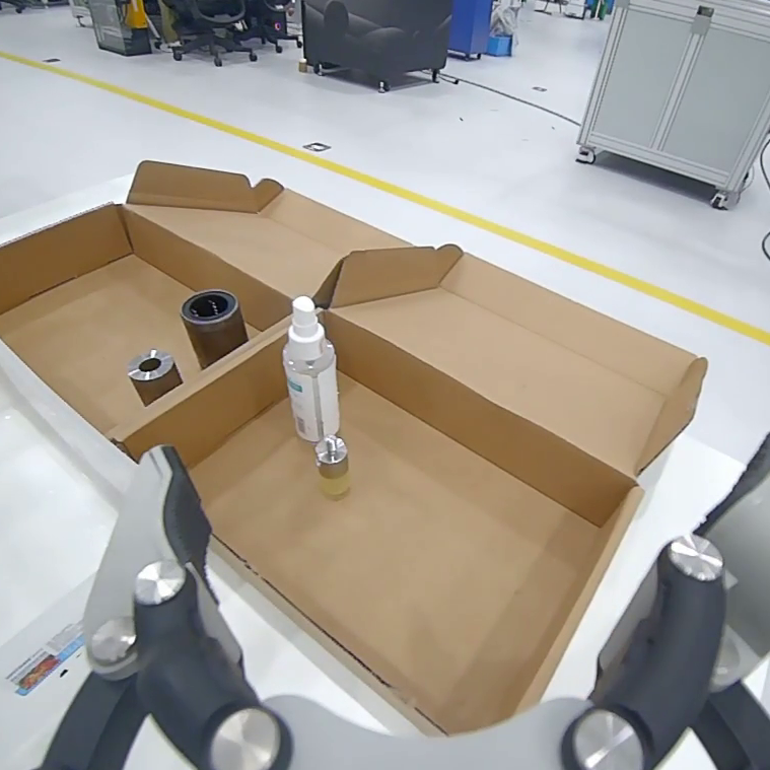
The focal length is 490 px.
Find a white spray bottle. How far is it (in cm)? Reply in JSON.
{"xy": [311, 375], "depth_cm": 38.0}
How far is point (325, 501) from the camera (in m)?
0.40
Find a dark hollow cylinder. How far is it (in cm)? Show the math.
Pixel: (212, 327)
Endpoints: (187, 335), (242, 315)
Apparent size = sqrt((242 - 187)**2 + (335 - 315)**2) = 59 px
Actual size ~ 5.1 cm
Distance from the camera = focal length * actual size / apparent size = 490 * 5.1 / 59 = 42.4 cm
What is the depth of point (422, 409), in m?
0.47
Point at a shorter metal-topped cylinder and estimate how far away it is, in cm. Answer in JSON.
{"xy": [155, 375], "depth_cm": 41.2}
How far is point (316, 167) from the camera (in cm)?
238.6
